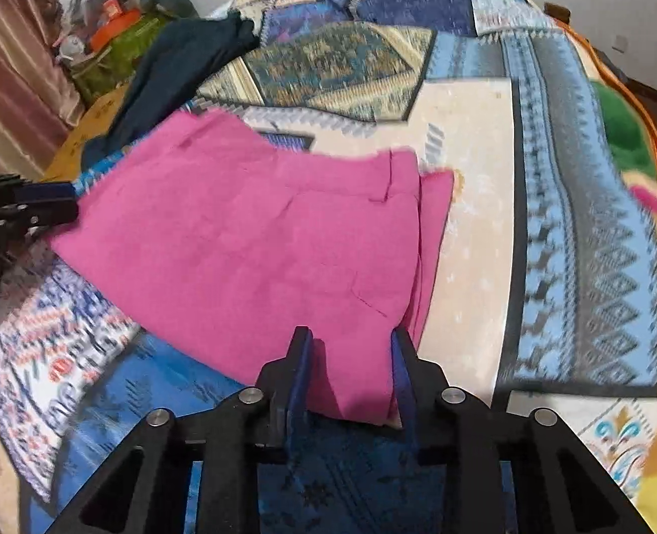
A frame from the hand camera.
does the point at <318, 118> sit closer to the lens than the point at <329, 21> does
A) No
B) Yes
B)

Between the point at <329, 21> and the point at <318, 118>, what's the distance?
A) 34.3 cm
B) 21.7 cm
A)

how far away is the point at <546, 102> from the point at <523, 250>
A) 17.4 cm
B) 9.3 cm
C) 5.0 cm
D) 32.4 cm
A)

